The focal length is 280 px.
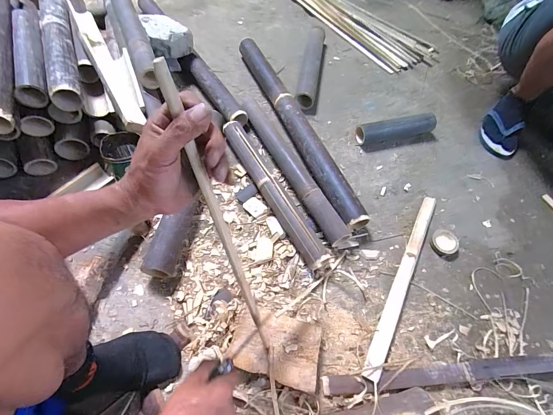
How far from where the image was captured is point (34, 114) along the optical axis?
25.92 inches

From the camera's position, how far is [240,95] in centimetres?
94.5

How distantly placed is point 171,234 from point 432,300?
0.596m

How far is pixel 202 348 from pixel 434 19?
155.5 cm

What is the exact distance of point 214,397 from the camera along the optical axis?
1.175ft

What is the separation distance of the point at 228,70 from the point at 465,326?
3.476 ft

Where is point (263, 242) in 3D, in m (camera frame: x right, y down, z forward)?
(-0.032, 0.083, 0.674)

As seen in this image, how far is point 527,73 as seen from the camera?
2.500 feet

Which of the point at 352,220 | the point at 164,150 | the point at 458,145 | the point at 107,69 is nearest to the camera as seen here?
the point at 164,150

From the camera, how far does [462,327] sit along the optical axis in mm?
600

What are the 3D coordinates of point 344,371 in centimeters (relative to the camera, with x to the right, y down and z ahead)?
(13.1, 31.7, 54.5)

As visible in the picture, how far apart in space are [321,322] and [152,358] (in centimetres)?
33.2

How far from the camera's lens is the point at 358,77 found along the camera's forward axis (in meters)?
1.009

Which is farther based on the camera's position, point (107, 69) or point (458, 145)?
point (458, 145)

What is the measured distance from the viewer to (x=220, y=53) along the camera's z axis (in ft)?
3.534

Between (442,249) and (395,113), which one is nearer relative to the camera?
(442,249)

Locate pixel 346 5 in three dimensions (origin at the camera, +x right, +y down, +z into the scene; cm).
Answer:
(28.6, -82.7, 115.4)

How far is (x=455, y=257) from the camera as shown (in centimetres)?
68.0

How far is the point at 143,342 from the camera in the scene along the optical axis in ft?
1.699

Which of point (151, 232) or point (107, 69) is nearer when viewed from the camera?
point (151, 232)

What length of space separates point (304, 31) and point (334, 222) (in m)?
0.909

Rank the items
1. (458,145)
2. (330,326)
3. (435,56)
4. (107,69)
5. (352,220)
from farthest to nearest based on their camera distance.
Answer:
(435,56), (458,145), (107,69), (352,220), (330,326)

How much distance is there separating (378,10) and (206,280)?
1467 mm
